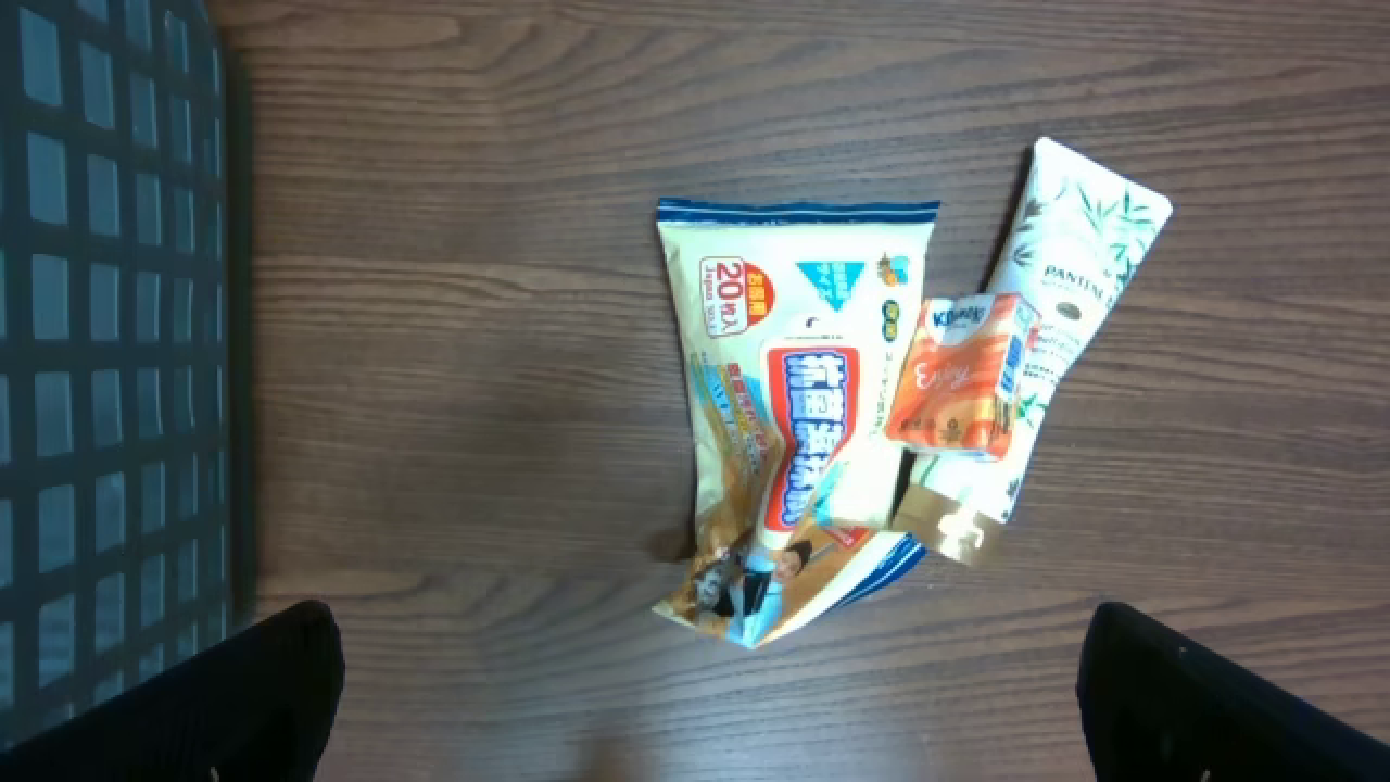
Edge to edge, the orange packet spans 50 millimeters.
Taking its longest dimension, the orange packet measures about 79 millimeters.
